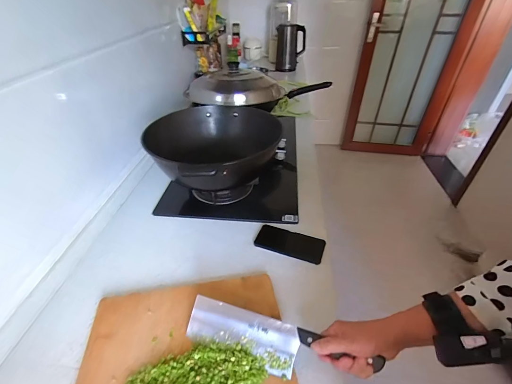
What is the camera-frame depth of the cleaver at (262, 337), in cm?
43.8
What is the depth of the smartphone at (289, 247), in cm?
65.8
